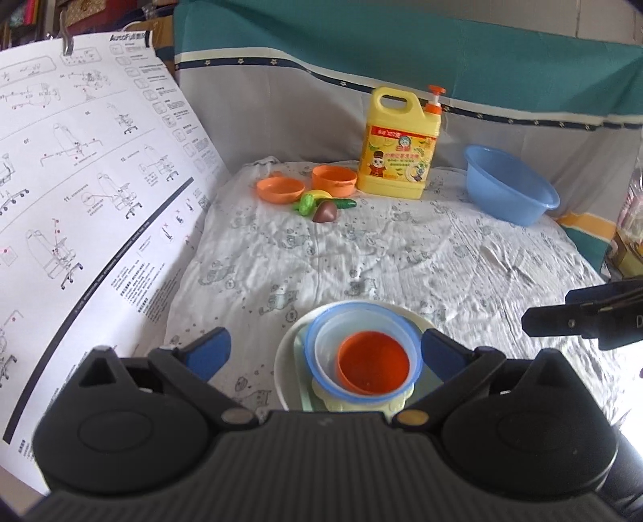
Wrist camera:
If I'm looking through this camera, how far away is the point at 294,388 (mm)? 253mm
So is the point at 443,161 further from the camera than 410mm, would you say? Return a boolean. true
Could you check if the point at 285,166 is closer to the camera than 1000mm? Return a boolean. true
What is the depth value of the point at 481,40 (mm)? 492mm
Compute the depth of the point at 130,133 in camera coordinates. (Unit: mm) 408mm
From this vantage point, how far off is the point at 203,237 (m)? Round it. 0.45m
